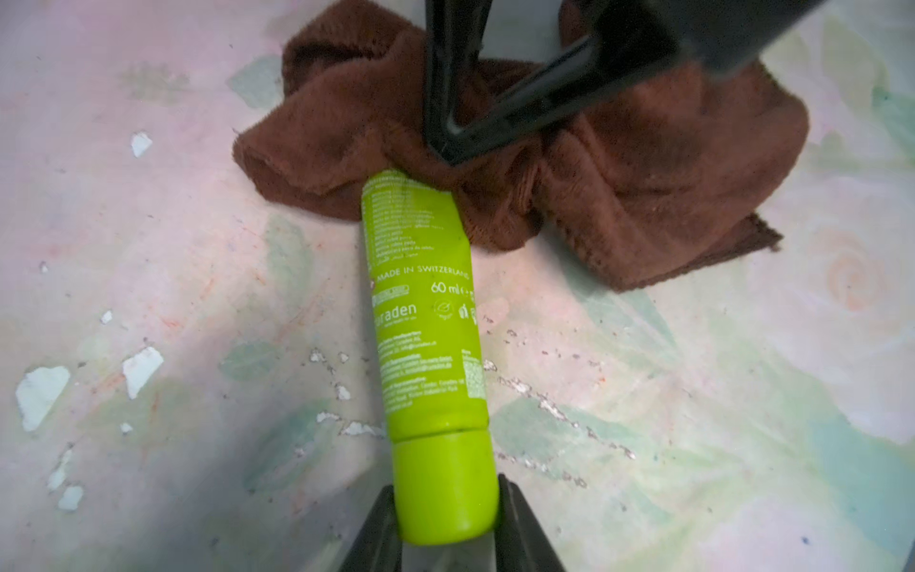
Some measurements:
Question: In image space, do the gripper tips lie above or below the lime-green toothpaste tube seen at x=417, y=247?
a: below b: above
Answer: a: below

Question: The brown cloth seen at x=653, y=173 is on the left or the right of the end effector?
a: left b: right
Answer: b: right

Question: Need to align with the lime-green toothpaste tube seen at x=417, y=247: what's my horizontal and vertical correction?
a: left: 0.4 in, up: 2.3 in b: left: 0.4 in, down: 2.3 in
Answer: a: left: 0.4 in, up: 2.3 in

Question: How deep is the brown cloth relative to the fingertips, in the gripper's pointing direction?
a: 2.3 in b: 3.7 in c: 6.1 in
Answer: a: 2.3 in

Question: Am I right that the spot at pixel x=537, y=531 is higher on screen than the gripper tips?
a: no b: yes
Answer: a: no

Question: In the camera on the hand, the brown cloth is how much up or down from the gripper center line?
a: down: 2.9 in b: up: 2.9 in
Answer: b: up: 2.9 in

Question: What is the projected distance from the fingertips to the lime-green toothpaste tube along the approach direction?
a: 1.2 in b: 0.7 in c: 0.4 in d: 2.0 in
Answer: a: 1.2 in

